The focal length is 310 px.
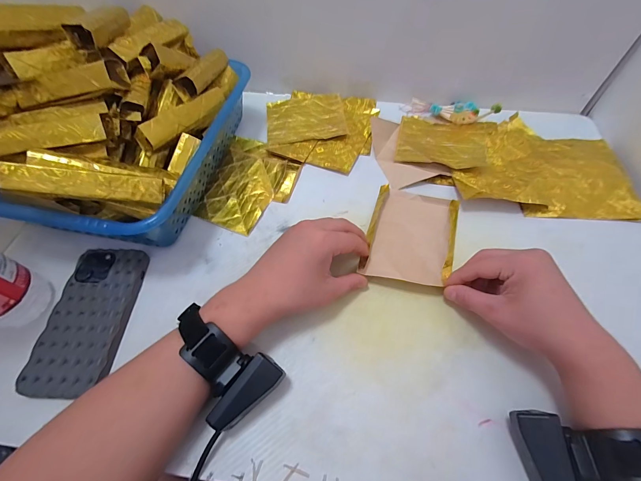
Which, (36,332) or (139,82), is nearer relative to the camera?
(36,332)

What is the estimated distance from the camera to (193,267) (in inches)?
14.91

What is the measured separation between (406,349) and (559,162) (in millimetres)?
368

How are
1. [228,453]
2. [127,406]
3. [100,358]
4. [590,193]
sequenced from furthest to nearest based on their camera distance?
[590,193] → [100,358] → [228,453] → [127,406]

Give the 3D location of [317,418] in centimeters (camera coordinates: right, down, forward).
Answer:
(-0.3, 16.7, 28.9)

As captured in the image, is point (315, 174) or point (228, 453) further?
point (315, 174)

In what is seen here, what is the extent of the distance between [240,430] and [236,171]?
332 mm

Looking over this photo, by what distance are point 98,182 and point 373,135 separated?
382 mm

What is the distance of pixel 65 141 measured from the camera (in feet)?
1.051

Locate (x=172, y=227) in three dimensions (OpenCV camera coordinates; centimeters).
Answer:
(-17.9, -1.6, 37.1)

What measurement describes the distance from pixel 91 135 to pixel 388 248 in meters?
0.350

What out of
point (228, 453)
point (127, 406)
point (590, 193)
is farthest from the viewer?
point (590, 193)

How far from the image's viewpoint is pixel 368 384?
305mm

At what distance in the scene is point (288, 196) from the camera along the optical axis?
0.438 meters

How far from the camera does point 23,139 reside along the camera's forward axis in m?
0.317

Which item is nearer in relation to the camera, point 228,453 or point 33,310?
point 228,453

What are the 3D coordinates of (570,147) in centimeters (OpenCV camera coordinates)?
(37.7, -14.1, 46.5)

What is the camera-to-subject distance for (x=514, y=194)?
40.2 cm

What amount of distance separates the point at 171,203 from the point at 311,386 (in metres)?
0.239

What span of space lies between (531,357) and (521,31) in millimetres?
504

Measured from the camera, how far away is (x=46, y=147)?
1.052 ft

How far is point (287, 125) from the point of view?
0.513 meters

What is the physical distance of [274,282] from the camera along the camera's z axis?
0.951ft
